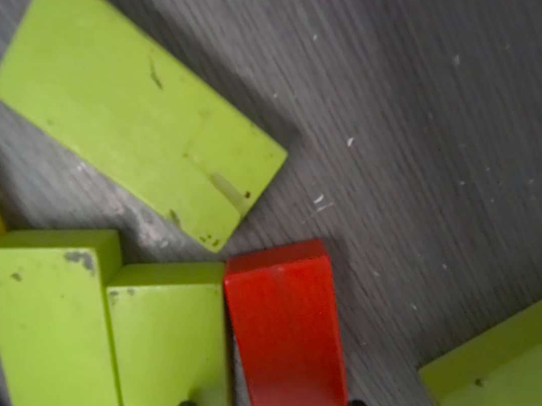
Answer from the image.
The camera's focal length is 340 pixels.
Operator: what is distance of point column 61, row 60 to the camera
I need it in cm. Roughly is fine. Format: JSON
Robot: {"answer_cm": 7}
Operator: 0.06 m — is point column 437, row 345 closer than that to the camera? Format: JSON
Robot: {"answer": false}
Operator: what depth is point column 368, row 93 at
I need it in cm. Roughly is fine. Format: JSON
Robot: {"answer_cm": 9}
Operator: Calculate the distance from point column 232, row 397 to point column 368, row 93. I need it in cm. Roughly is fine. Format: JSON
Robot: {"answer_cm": 9}
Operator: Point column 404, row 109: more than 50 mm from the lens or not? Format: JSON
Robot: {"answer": true}
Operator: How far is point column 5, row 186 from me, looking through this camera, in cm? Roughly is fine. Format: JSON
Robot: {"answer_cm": 9}
